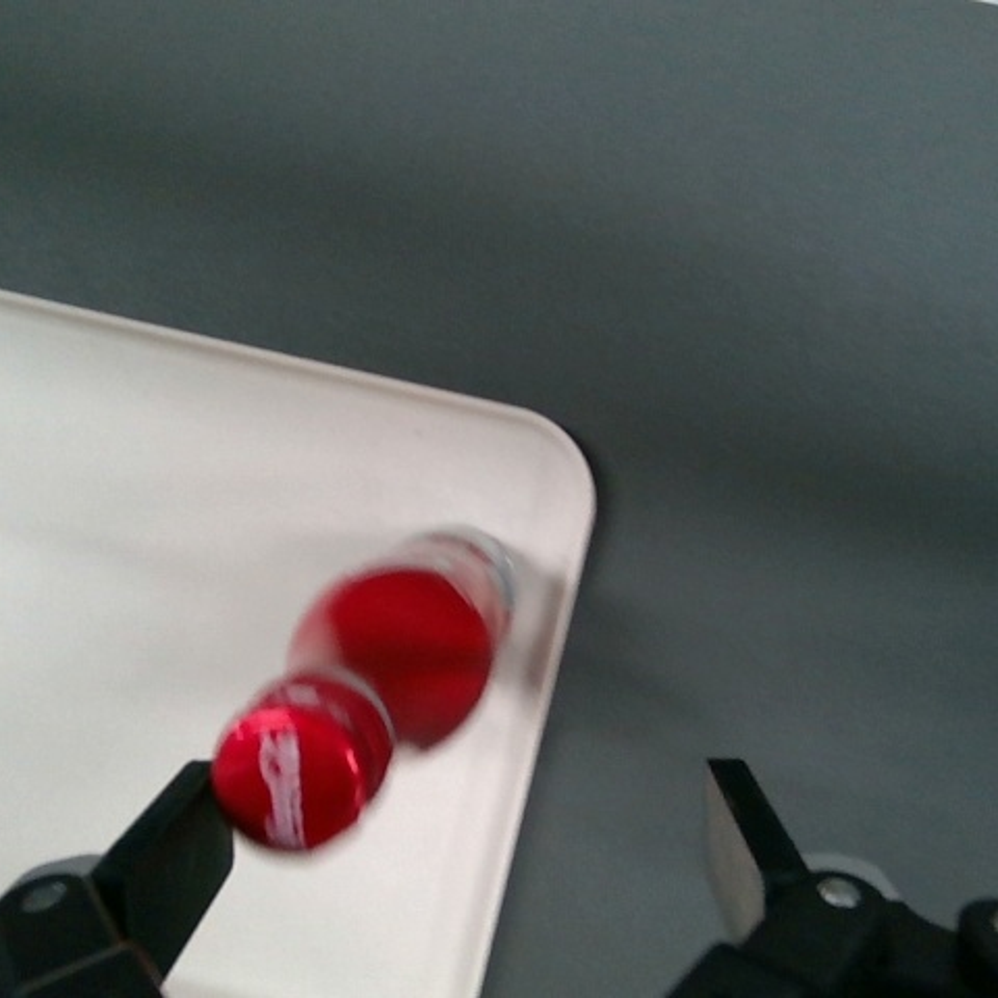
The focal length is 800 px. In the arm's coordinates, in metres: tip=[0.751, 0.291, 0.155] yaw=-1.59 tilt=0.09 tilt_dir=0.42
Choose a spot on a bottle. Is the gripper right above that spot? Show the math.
Bottle: pixel (398, 653)
Where the gripper would land: (476, 709)
Error right in the picture ≈ -0.016 m
Error up in the picture ≈ 0.018 m
Picture right, in the arm's axes = (cos(yaw), sin(yaw)) = (cos(-1.59), sin(-1.59)) = (-0.019, -1.000)
Picture up, in the arm's axes = (-sin(yaw), cos(yaw)) = (1.000, -0.019)
Move = error right × picture right + error up × picture up = -0.016 × (-0.019, -1.000) + 0.018 × (1.000, -0.019) = (0.018, 0.016) m
New position = tip + move = (0.751, 0.291) + (0.018, 0.016) = (0.769, 0.307) m
Length of the move = √(0.018² + 0.016²) = 0.024 m
Lined up (within 0.02 m)? 0.024 ≥ 0.02, so no
